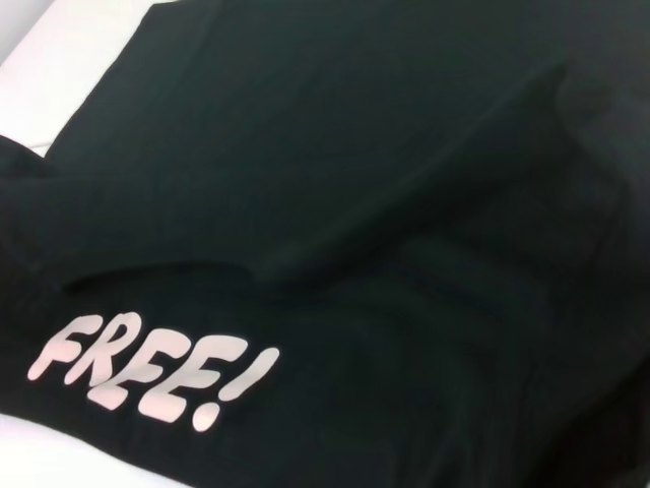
Prompt: From the camera's point of view, which is nearer: the black shirt at 335,153 or the surface at 221,64?
Response: black shirt at 335,153

Prompt: Can you measure the surface at 458,315 to the black shirt at 335,153 (centimeters)?
Response: 13.8

Prompt: Does the gap between the lens and the surface at 458,315 exceed 60 cm?
Response: no

